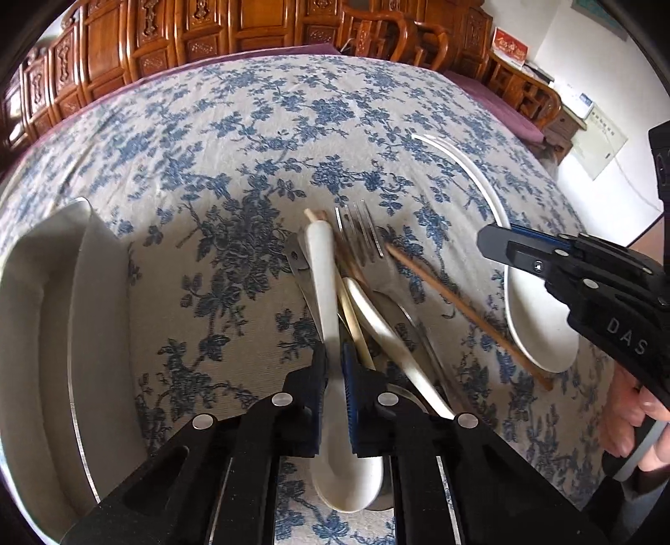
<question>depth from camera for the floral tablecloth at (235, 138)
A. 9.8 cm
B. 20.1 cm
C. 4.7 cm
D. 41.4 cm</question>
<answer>B</answer>
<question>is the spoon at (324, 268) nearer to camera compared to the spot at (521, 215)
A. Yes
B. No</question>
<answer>A</answer>
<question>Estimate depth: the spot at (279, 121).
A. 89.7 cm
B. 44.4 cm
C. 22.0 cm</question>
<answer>C</answer>
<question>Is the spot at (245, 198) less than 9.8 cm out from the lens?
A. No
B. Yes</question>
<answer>A</answer>
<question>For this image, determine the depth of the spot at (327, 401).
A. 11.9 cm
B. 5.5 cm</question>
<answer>A</answer>
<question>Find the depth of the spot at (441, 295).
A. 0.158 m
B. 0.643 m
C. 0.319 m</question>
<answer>A</answer>
